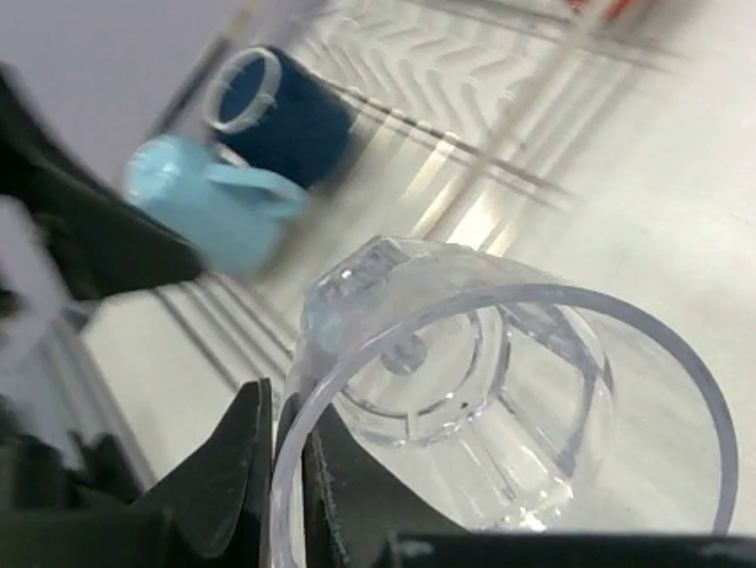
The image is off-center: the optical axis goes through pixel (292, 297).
[request] How many cm is the dark blue cup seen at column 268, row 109 from the camera along each axis? The axes are x forward, y left, z up; give signed x, y, z.
[reply] (49.5, 1.7, 13.3)
[request] I need the 3D location of the light blue mug in the camera's coordinate frame (x forward, y left, z up). What is it in cm?
[reply] (52.8, 4.5, 6.5)
